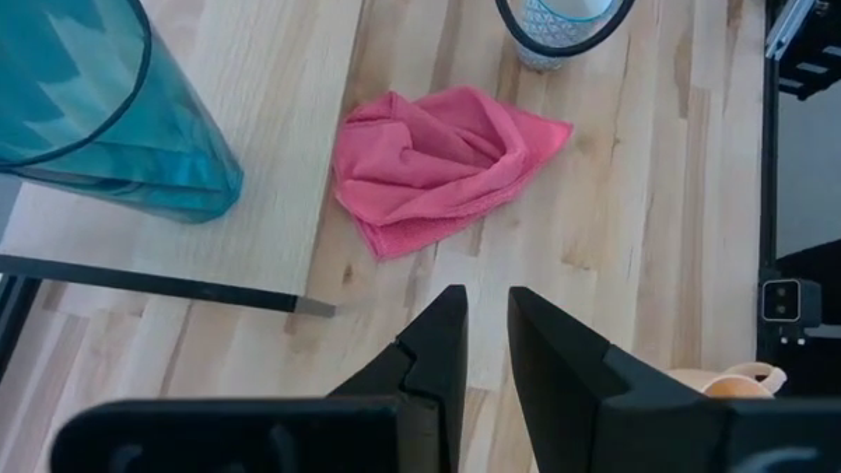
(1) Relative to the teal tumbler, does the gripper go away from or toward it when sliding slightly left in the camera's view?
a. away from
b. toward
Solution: b. toward
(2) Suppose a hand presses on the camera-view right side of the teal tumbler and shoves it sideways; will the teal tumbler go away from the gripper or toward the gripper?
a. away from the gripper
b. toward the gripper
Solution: a. away from the gripper
